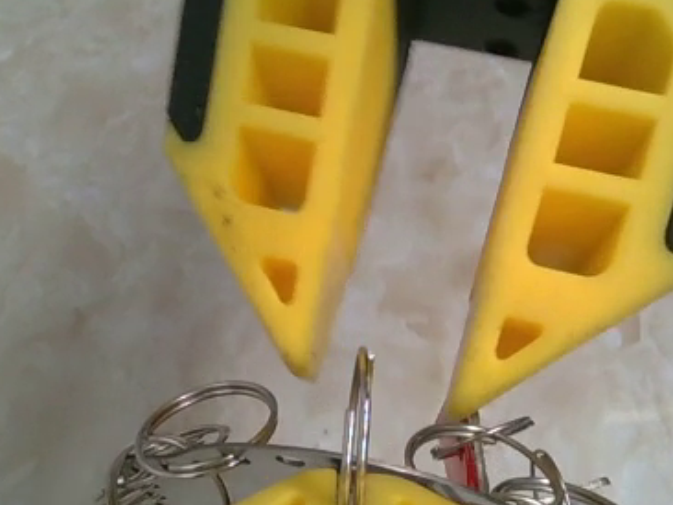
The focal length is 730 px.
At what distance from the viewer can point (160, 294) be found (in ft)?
1.306

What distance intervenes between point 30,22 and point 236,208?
0.517 metres

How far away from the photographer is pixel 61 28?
0.531 metres

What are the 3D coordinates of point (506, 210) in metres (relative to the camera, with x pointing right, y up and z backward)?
(0.022, 0.005, -0.092)

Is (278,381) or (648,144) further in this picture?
(278,381)

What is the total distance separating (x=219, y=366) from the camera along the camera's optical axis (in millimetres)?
371

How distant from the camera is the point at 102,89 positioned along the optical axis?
49.1cm

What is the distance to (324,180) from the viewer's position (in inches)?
3.76

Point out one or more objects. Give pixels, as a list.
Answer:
- red tag [473,476]

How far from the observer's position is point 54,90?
495 millimetres

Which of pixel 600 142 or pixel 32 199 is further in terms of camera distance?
pixel 32 199

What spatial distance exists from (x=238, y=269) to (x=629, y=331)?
0.304 m

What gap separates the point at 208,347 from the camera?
37.7cm

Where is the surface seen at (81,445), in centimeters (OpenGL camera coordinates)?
(-12.5, -9.5, -35.7)

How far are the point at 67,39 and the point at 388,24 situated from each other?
0.476m

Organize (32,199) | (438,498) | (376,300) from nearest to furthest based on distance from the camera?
(438,498)
(376,300)
(32,199)

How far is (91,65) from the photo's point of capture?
0.505m
